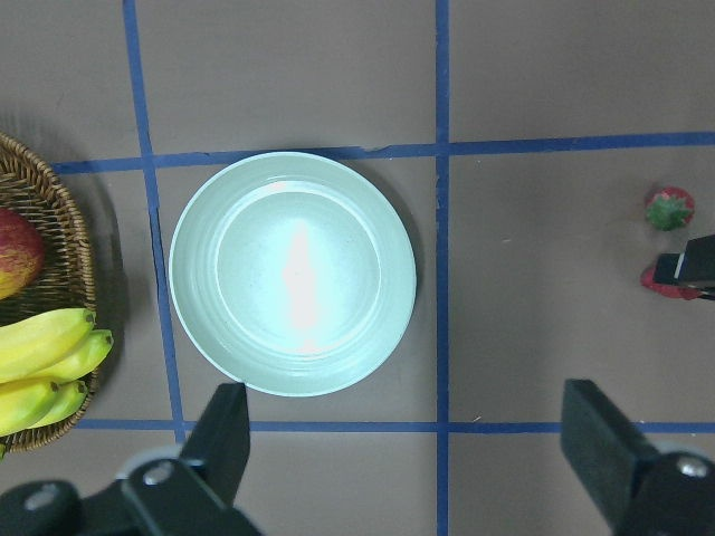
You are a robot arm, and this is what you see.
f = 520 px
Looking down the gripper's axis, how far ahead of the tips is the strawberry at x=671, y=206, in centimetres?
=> 23.3 centimetres.
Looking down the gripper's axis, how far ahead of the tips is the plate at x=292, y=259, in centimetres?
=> 27.0 centimetres.
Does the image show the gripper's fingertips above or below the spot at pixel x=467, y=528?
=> Above.
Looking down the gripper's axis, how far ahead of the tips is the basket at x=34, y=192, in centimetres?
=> 28.2 centimetres.
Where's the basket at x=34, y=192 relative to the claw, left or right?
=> Left.
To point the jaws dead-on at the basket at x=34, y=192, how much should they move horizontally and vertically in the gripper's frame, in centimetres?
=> Left: 29.4 centimetres, up: 4.2 centimetres.
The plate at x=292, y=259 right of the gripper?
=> No.
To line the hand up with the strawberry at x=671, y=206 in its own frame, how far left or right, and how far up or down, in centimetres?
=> Right: 20.3 centimetres, up: 3.7 centimetres.
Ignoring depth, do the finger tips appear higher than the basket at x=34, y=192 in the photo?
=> No.
